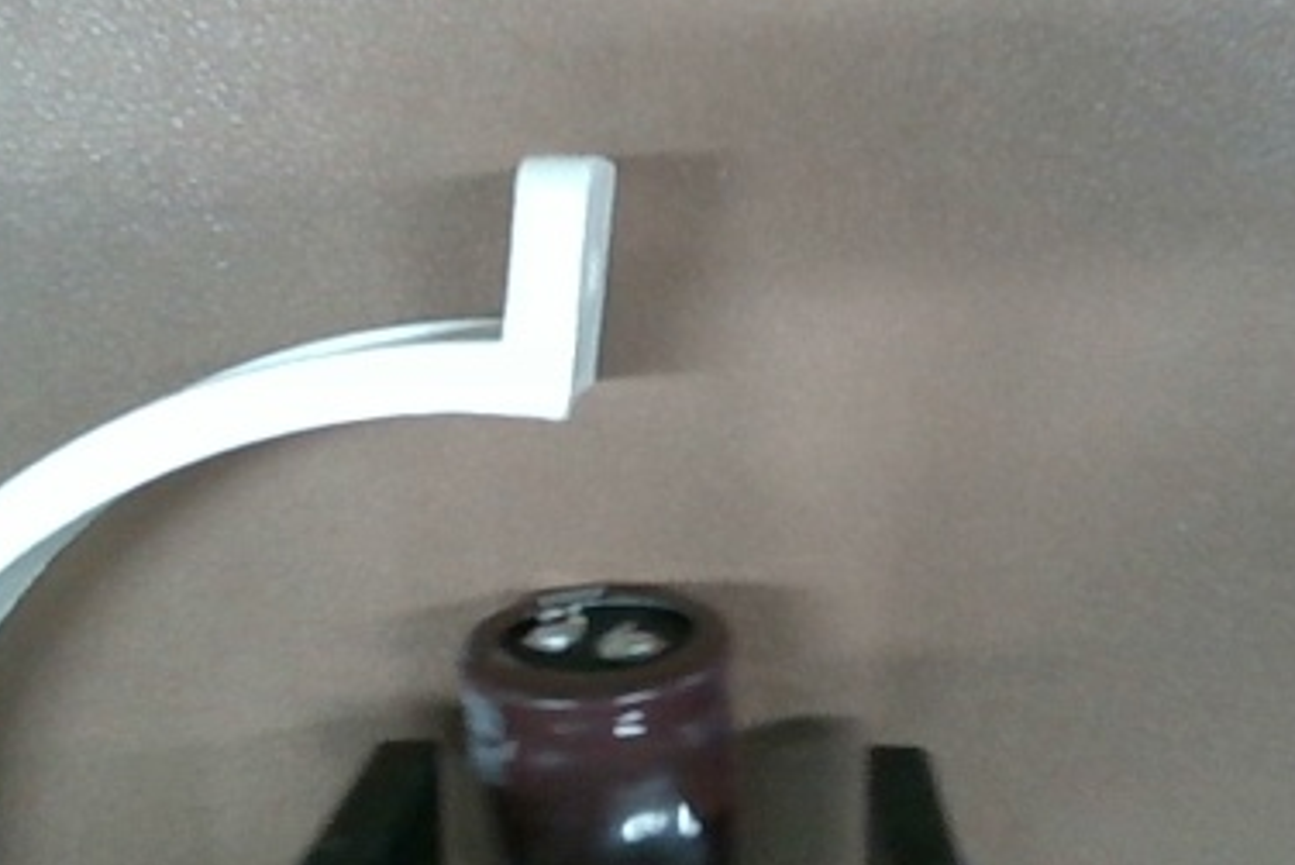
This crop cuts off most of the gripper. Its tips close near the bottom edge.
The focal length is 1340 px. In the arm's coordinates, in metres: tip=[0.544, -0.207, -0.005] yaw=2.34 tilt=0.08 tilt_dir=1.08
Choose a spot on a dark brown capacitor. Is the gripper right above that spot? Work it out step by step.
Dark brown capacitor: at (611, 859)
Going straight down, the gripper lands at: (647, 861)
Offset right in the image ≈ -0.002 m
Offset up in the image ≈ 0.016 m
Image right, in the arm's axes = (cos(yaw), sin(yaw)) = (cos(2.34), sin(2.34)) = (-0.696, 0.718)
Image up, in the arm's axes = (-sin(yaw), cos(yaw)) = (-0.718, -0.696)
Move = offset right · image right + offset up · image up = -0.002 · (-0.696, 0.718) + 0.016 · (-0.718, -0.696) = (-0.010, -0.013) m
New position = tip + move = (0.544, -0.207) + (-0.010, -0.013) = (0.534, -0.220) m
Distance to move = √((-0.010)² + (-0.013)²) = 0.016 m
Lined up (within 0.02 m)? 0.016 < 0.02, so yes
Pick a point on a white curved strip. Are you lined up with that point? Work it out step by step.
White curved strip: at (136, 463)
Going straight down, the gripper lands at: (647, 861)
Offset right in the image ≈ -0.048 m
Offset up in the image ≈ 0.057 m
Image right, in the arm's axes = (cos(yaw), sin(yaw)) = (cos(2.34), sin(2.34)) = (-0.696, 0.718)
Image up, in the arm's axes = (-sin(yaw), cos(yaw)) = (-0.718, -0.696)
Move = offset right · image right + offset up · image up = -0.048 · (-0.696, 0.718) + 0.057 · (-0.718, -0.696) = (-0.008, -0.074) m
New position = tip + move = (0.544, -0.207) + (-0.008, -0.074) = (0.536, -0.281) m
Distance to move = √((-0.008)² + (-0.074)²) = 0.074 m
Lined up (within 0.02 m)? 0.074 ≥ 0.02, so no
